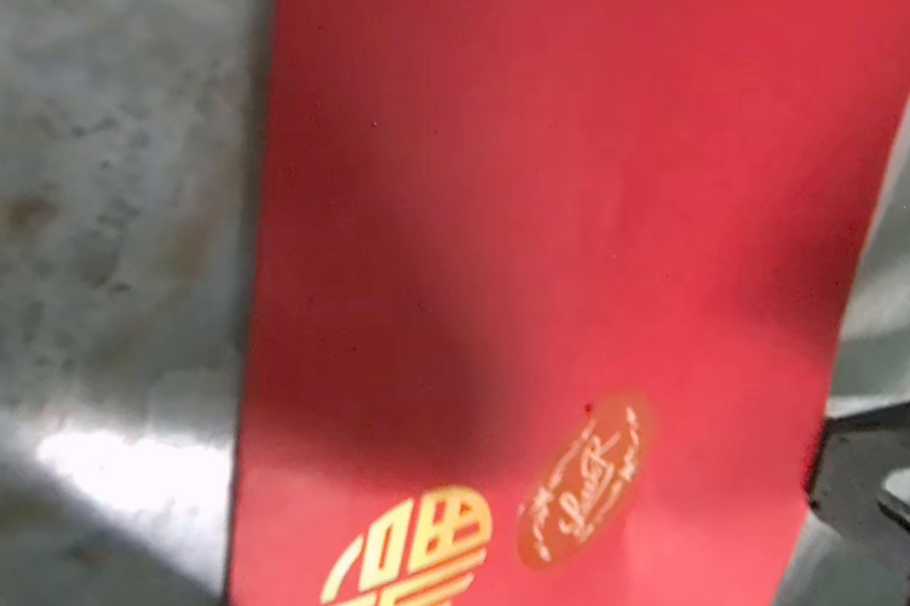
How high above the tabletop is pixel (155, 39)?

0.0 centimetres

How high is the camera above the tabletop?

6.3 centimetres

